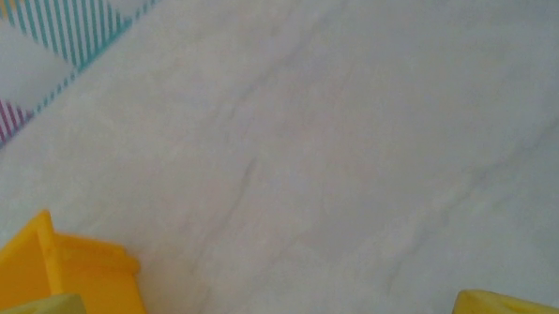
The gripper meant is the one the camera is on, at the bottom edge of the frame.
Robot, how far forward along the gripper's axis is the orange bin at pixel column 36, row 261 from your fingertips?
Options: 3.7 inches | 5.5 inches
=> 5.5 inches
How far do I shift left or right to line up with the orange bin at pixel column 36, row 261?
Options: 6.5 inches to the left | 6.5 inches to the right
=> 6.5 inches to the left
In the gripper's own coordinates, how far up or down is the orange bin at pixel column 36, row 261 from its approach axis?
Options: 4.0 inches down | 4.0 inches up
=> 4.0 inches down
